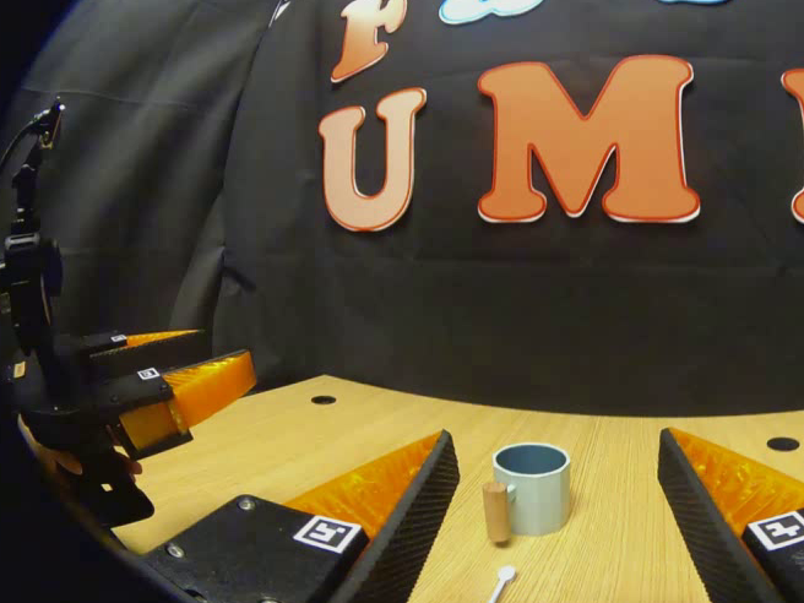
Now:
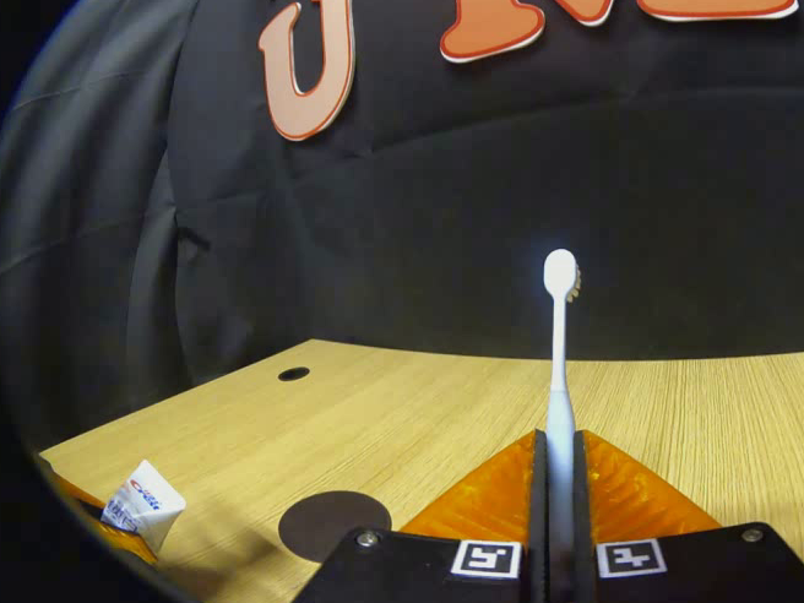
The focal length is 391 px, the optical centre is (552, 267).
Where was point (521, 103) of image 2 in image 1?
[523, 254]
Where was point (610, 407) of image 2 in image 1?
[550, 441]
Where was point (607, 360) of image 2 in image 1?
[552, 412]
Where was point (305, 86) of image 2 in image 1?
[365, 190]
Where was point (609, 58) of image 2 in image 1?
[579, 236]
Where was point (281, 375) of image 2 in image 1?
[313, 399]
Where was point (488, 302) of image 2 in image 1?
[478, 369]
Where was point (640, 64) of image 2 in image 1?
[596, 242]
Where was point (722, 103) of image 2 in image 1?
[638, 272]
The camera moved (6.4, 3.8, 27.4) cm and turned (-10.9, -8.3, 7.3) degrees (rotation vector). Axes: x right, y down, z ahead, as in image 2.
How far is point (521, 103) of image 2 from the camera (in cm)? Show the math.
In image 1: (523, 254)
Lens distortion: too large to triangulate
Estimated depth ≈ 35.3 cm
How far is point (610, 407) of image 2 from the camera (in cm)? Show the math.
In image 1: (550, 441)
Lens distortion: too large to triangulate
Estimated depth ≈ 34.0 cm
